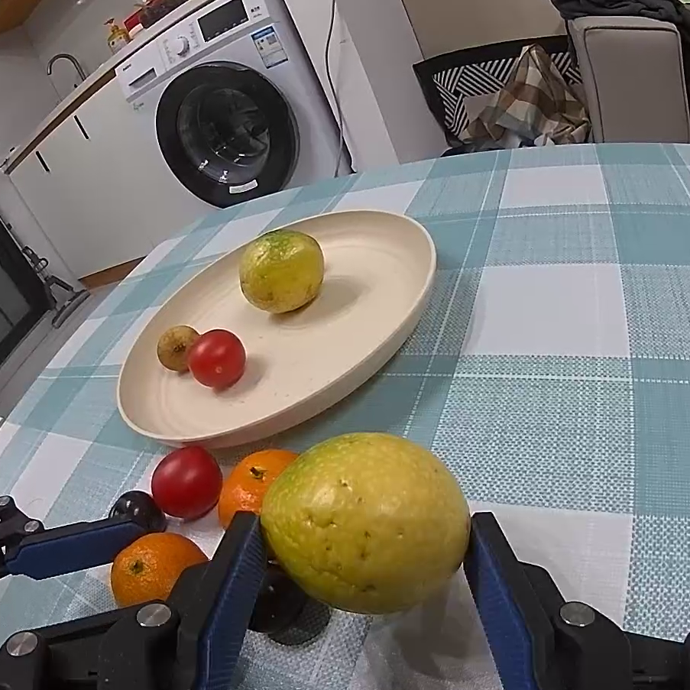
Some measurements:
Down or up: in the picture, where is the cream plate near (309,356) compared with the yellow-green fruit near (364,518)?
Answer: up
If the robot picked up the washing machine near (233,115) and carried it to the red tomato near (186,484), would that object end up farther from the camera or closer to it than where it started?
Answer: closer
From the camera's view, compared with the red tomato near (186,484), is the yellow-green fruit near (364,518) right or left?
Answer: right
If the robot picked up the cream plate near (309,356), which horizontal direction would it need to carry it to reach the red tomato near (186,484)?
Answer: left
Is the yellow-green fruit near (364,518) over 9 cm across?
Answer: no
